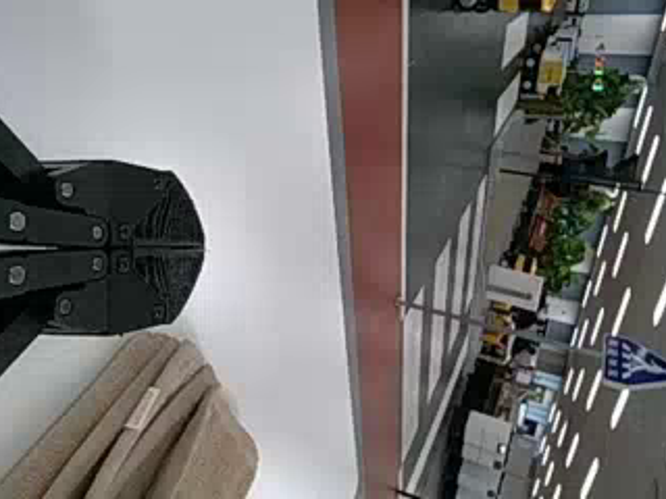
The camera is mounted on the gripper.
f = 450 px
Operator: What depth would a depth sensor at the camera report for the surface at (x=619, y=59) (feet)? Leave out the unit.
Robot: 39.9
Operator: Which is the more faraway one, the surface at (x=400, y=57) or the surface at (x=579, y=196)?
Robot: surface at (x=579, y=196)
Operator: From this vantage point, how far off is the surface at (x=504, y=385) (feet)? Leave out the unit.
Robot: 29.6
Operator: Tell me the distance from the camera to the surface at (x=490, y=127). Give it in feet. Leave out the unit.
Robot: 20.0
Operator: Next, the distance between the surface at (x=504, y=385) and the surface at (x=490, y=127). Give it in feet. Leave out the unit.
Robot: 18.1
